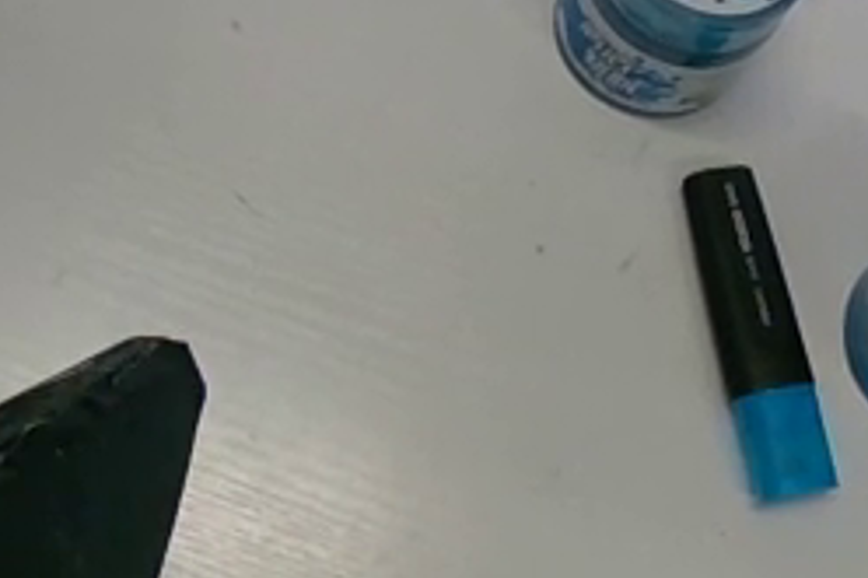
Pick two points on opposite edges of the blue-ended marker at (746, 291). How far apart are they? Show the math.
True span ≈ 10.3 cm
Edges: (717, 171), (797, 498)
Span in the image = sqrt((797 - 717)^2 + (498 - 171)^2) = 337 px
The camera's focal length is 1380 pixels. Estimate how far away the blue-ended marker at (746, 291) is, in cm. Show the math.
Depth = focal length * true span / span in the image = 1380 * 10.3 / 337 = 42.2 cm
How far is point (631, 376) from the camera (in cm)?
41.9
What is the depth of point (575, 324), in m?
0.419
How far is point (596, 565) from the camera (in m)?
0.399
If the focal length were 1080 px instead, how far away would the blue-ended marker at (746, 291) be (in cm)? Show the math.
Depth = focal length * true span / span in the image = 1080 * 10.3 / 337 = 33.0 cm
